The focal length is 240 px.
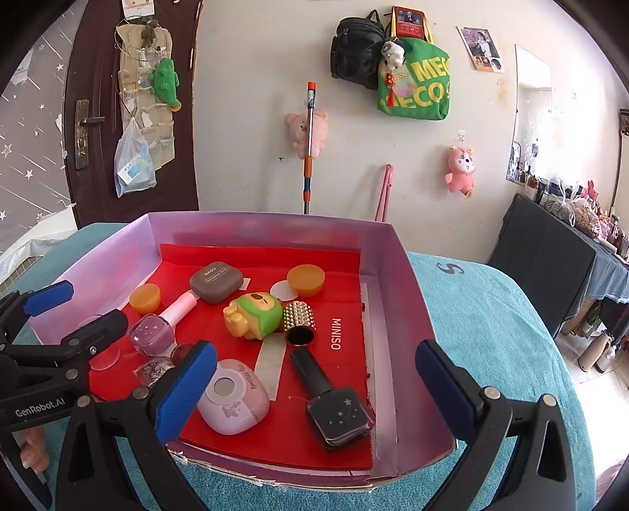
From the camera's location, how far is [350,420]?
118mm

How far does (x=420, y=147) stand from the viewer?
0.946m

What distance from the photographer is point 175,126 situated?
0.890 meters

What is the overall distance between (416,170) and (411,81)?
0.443 meters

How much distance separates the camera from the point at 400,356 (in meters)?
0.156

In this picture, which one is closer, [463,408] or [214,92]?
[463,408]

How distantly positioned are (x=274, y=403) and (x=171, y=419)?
94 millimetres

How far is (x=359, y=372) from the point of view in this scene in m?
0.166

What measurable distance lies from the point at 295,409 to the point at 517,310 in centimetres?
28.9

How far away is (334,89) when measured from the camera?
2.829 ft

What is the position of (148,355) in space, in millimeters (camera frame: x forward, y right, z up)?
(154, -136, -68)

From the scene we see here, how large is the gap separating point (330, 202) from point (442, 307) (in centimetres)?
102.9

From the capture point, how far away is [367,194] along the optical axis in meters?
1.126

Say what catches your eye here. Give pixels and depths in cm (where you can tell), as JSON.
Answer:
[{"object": "black nail-polish bottle", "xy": [334, 401], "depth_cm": 12.8}, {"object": "teal blanket", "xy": [491, 315], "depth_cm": 22.1}, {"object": "lilac round case", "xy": [234, 397], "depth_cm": 12.2}, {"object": "cluttered dark table", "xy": [550, 256]}, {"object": "gold studded cap", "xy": [301, 322], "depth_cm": 17.7}, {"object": "grey eye-shadow case", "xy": [215, 282], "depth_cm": 22.2}]

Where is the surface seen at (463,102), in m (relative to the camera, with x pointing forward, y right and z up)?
(0.767, 0.703, 0.809)

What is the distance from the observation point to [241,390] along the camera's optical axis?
0.414ft

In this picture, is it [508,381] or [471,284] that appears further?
[471,284]

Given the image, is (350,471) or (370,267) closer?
(350,471)
